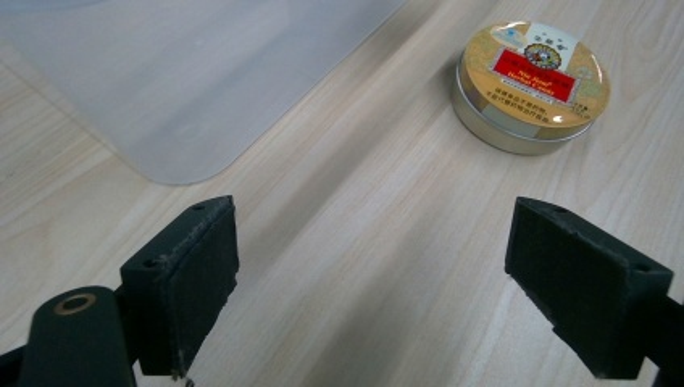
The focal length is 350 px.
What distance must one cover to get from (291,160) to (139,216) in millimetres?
70

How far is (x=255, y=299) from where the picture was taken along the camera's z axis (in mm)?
138

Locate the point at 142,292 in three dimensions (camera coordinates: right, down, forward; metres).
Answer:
(-0.036, 0.018, 0.063)

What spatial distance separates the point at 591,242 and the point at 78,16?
270mm

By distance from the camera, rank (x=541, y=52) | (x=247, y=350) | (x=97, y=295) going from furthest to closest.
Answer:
(x=541, y=52)
(x=247, y=350)
(x=97, y=295)

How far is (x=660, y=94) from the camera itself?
7.78 inches

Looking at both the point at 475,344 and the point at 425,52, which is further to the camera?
the point at 425,52

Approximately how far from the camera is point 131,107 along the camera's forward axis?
0.578 ft

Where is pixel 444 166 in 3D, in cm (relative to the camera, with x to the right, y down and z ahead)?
(4.9, -1.3, 16.9)

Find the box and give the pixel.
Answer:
[178,89]

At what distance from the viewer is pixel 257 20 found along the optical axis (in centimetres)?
21.0

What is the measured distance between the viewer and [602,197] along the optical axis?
166 millimetres

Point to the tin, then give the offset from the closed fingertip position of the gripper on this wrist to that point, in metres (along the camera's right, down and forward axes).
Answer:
[529,86], offset (0.078, -0.058, 0.049)

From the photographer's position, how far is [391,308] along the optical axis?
13.9cm

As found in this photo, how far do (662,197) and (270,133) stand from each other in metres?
0.192

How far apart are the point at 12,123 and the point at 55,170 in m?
0.038

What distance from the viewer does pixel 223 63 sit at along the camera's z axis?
19.2 cm

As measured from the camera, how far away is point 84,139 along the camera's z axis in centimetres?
16.6

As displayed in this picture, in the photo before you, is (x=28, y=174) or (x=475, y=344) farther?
(x=28, y=174)
